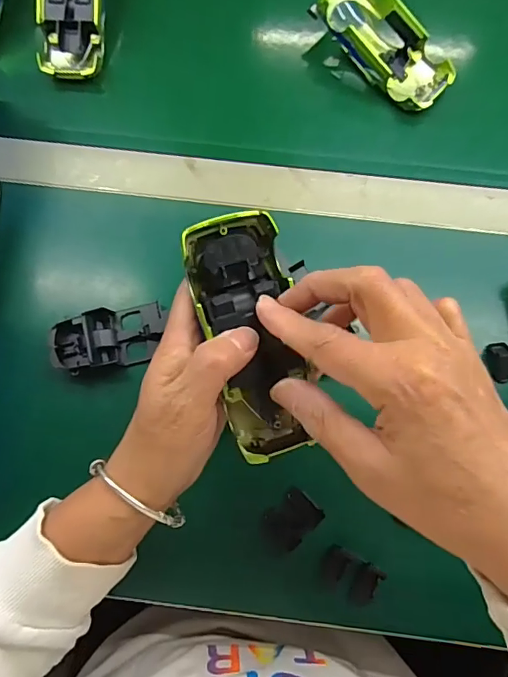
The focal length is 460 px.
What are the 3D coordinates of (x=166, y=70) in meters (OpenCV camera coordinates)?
(-0.083, -0.254, 0.441)

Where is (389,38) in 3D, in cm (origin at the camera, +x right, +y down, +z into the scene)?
(12.2, -27.0, 41.8)

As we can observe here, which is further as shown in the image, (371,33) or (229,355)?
(371,33)

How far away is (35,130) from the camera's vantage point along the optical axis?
0.410 meters

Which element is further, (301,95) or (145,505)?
(301,95)

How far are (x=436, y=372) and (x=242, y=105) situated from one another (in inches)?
14.11

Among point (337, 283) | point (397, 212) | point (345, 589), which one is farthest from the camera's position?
point (397, 212)

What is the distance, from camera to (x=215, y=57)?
0.448 metres

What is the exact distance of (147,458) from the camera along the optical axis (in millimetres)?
230

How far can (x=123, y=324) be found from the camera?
0.359m

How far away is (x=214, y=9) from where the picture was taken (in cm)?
45.5

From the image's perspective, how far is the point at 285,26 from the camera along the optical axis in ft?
1.496

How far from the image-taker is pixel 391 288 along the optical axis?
20.6 cm

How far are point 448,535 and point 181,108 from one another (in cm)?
41.6

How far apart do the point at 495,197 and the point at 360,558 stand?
0.302 m

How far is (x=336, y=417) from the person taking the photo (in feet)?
0.694

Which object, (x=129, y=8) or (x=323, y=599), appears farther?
(x=129, y=8)

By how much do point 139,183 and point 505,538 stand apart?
35.1 centimetres

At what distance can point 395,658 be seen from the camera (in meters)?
0.379

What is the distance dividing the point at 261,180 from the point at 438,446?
276 mm

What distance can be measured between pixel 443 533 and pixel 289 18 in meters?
0.479

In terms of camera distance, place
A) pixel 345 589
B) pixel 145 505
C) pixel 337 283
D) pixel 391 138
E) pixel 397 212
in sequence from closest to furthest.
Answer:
pixel 337 283 < pixel 145 505 < pixel 345 589 < pixel 397 212 < pixel 391 138

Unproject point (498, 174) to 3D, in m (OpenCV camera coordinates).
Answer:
(0.211, -0.142, 0.401)
